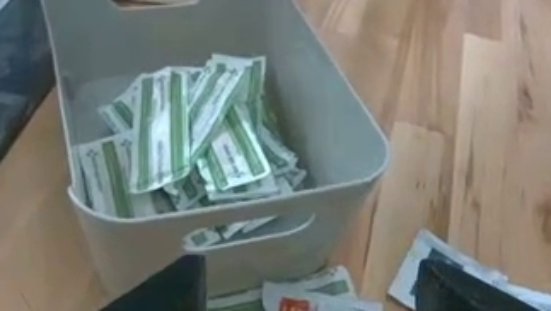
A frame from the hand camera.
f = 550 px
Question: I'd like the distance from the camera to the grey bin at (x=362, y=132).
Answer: 26.5 centimeters.

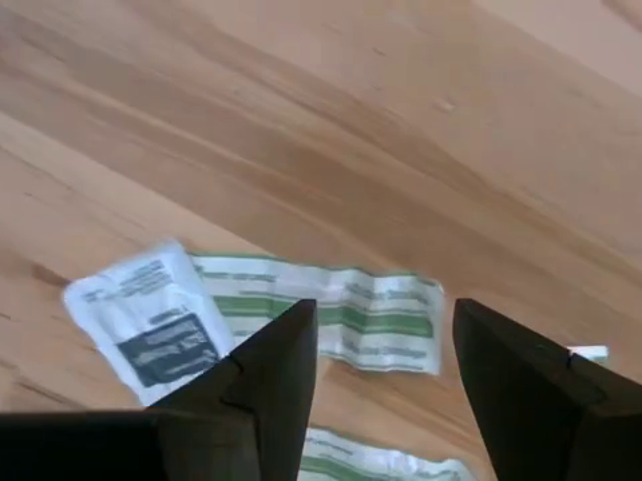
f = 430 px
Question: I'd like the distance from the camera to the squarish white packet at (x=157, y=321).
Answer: 15.3 centimeters.

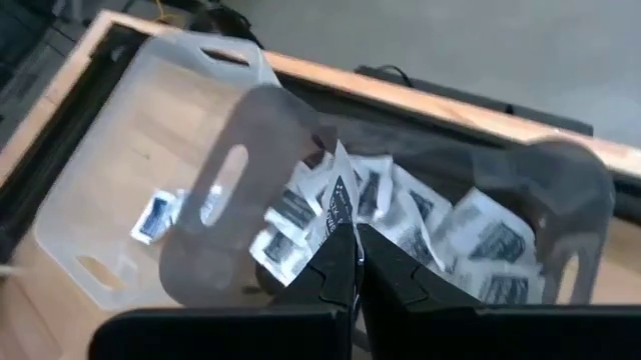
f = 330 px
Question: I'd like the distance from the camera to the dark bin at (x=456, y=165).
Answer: 19.4 centimeters.

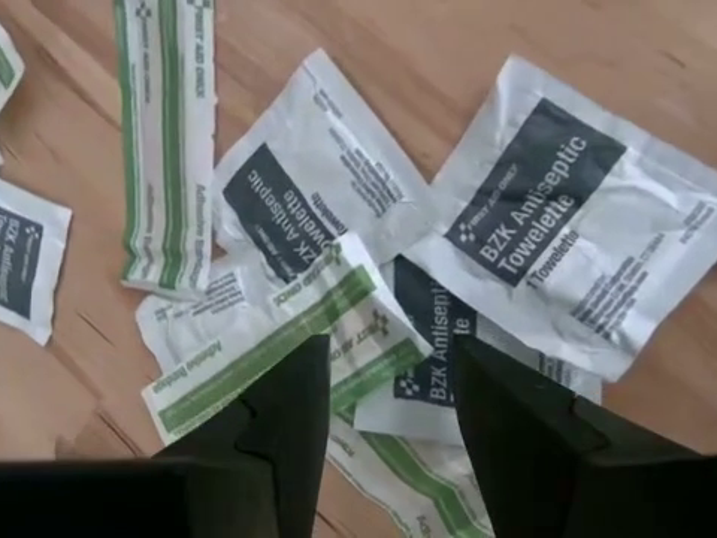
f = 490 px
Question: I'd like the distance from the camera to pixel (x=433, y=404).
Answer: 11.8 centimeters.

